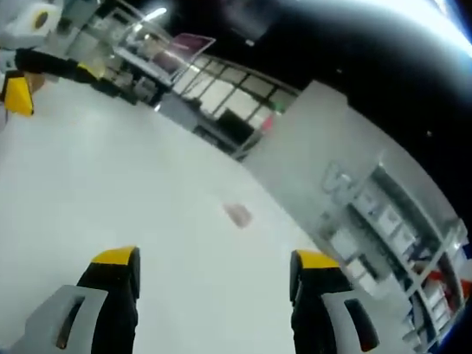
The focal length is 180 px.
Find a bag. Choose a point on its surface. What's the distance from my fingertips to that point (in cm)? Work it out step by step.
Where the fingertips would meet: pixel (225, 241), depth: about 12.8 cm
Bag: pixel (238, 213), depth: about 47.1 cm
Ahead = object depth - fingertip depth = 47.1 - 12.8 = 34.3 cm
Right of the fingertips: about 6.4 cm
Down from the fingertips: about 6.8 cm
Straight-line distance = sqrt(ahead^2 + right^2 + down^2) = sqrt(34.3^2 + 6.4^2 + 6.8^2) = 35.5 cm
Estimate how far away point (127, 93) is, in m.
0.563
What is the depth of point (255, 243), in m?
0.384
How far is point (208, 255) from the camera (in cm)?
24.1
